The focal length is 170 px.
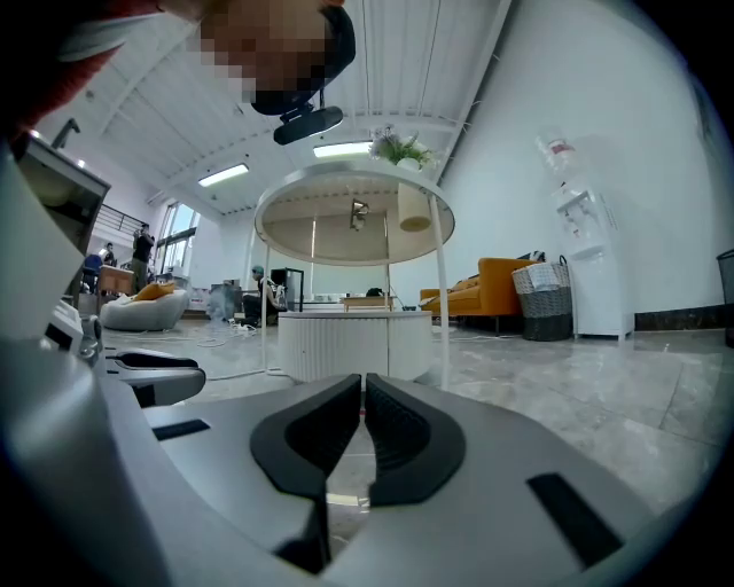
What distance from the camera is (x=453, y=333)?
1.366 meters

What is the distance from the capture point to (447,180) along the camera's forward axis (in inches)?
105.70

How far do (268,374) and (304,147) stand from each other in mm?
3270

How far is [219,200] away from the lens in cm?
320.1

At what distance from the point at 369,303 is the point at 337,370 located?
2.470 meters

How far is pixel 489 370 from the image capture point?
0.453 meters

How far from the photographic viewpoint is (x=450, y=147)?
211.1 centimetres

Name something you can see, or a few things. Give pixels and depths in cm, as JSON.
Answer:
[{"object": "orange sofa", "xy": [497, 286], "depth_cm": 101.9}]

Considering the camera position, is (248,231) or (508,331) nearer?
(508,331)

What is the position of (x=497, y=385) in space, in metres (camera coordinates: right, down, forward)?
(0.326, 0.240, 0.345)

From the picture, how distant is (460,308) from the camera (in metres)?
1.423

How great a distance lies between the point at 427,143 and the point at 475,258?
2042 mm

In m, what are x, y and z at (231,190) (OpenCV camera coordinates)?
(-3.069, -2.246, 2.994)

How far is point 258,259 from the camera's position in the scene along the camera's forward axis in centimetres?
378.7

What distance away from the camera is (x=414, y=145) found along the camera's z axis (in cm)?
46.2

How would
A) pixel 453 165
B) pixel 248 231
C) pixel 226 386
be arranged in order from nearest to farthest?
1. pixel 226 386
2. pixel 453 165
3. pixel 248 231

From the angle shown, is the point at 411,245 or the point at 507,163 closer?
the point at 411,245

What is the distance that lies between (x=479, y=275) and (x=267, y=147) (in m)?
3.475
